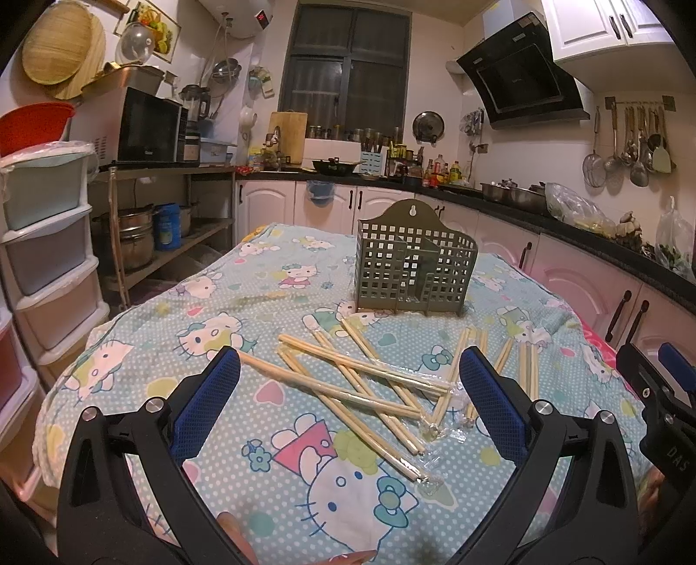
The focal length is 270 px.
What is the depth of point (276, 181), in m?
1.65
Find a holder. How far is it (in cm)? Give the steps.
Position in the image: (416, 265)
Opposite edges: (412, 311), (420, 201)
Span in the image = √((420 − 412)² + (311 − 201)²) = 110 px
True span ≈ 17.2 cm
Depth = focal length × true span ÷ span in the image = 270 × 17.2 ÷ 110 = 42.2 cm
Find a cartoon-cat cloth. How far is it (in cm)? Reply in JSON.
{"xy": [218, 300], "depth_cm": 35.6}
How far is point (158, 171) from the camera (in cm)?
75.8
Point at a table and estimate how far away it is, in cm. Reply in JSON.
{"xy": [131, 348], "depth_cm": 21.8}
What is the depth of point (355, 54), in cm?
186.7
